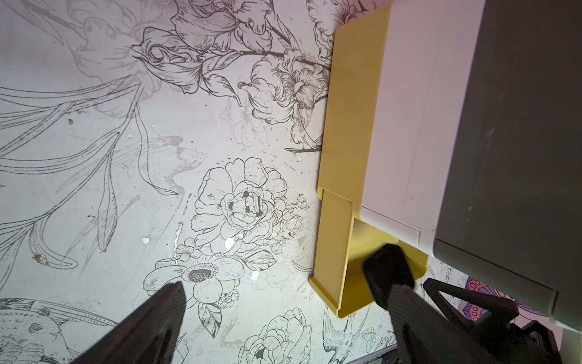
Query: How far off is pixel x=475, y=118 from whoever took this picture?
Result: approx. 141 mm
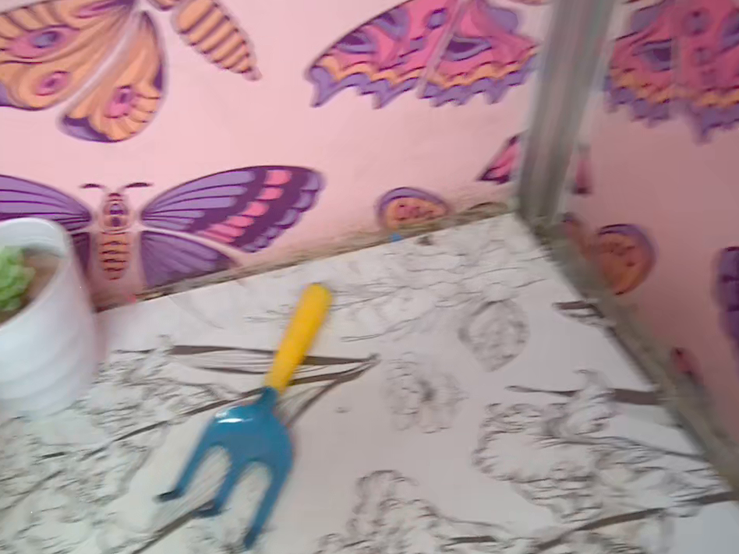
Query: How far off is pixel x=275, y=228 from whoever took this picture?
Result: approx. 521 mm
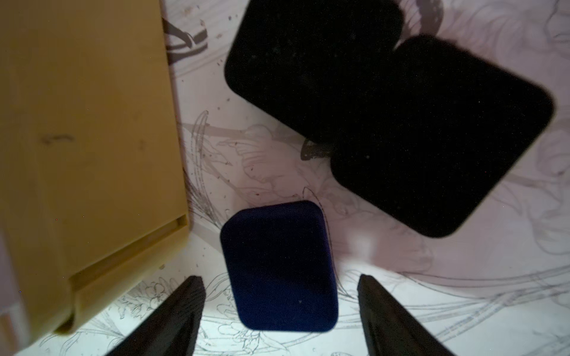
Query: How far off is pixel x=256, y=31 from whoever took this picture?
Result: approx. 79 mm
